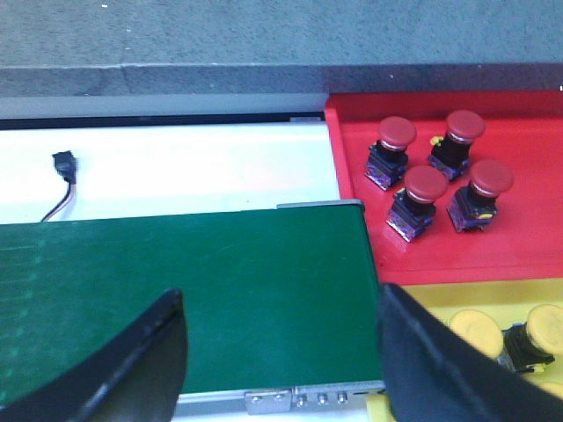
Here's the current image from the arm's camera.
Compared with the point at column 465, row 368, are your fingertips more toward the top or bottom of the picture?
top
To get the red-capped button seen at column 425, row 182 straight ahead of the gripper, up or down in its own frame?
down
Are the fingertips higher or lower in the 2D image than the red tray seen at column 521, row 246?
lower
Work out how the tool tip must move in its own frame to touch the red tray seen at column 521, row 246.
right by 23.6 cm; down by 12.5 cm; forward by 29.6 cm
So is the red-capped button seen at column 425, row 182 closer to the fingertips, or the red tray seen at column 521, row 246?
the red-capped button
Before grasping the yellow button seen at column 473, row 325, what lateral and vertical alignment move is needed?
right by 13.6 cm; down by 12.4 cm
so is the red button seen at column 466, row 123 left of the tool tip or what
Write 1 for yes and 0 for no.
0
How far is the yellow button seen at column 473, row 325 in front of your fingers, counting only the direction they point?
16.6 cm
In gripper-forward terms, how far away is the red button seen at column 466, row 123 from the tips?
33.4 cm
